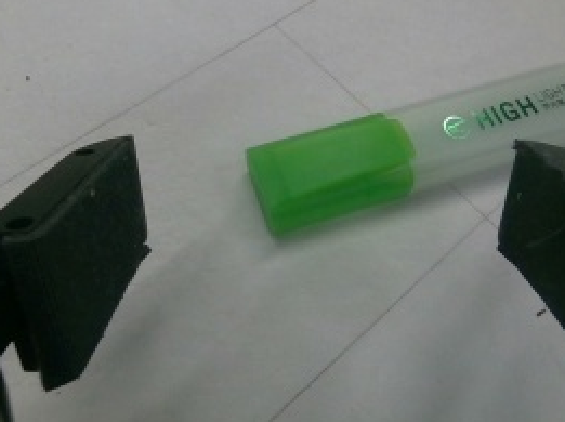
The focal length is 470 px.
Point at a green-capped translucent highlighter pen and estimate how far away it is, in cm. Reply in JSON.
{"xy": [440, 143], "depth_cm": 12.6}
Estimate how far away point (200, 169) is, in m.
0.135
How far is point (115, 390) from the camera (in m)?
0.110
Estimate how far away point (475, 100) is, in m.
0.133
